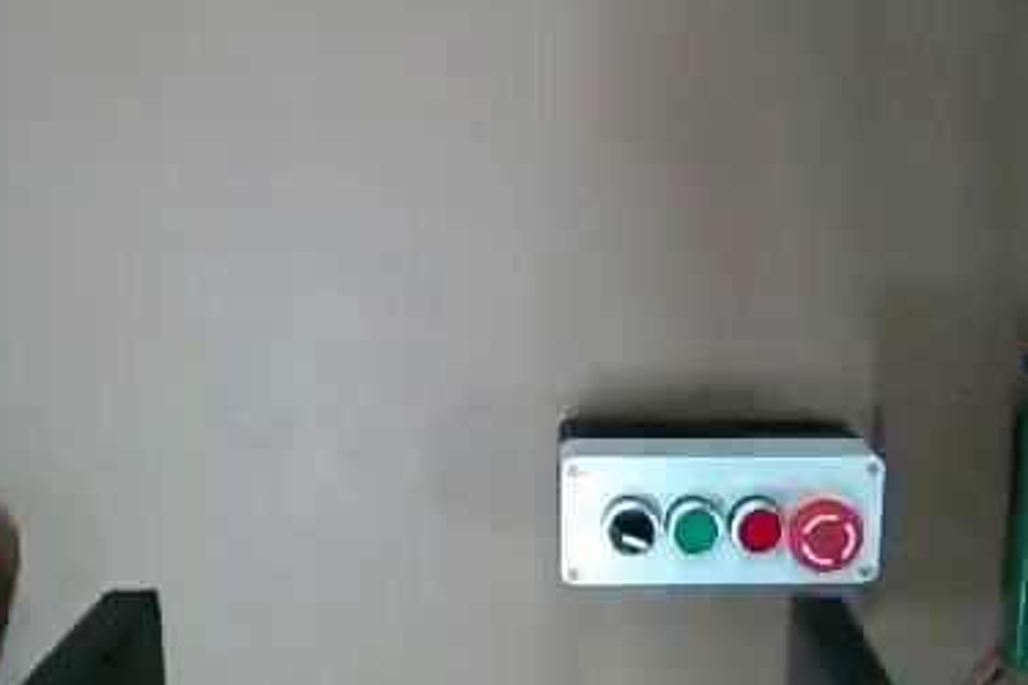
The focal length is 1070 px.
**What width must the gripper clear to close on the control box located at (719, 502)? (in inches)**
3.2 in

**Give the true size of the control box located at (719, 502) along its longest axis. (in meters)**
0.169 m

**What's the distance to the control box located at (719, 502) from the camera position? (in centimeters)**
55.8 cm

